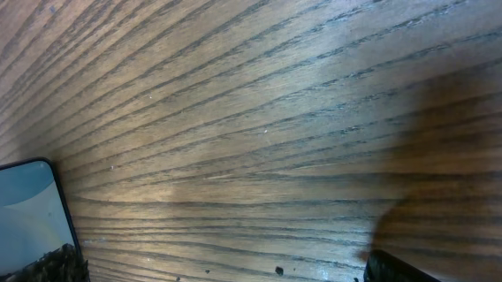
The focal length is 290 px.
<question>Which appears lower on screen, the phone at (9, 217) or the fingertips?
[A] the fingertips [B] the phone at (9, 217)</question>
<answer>[A]</answer>
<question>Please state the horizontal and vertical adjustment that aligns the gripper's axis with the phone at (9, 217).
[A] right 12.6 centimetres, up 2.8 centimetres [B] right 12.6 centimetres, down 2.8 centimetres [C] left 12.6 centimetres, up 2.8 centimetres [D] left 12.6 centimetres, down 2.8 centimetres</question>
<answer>[D]</answer>
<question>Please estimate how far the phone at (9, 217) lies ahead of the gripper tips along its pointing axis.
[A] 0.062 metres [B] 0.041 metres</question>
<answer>[A]</answer>
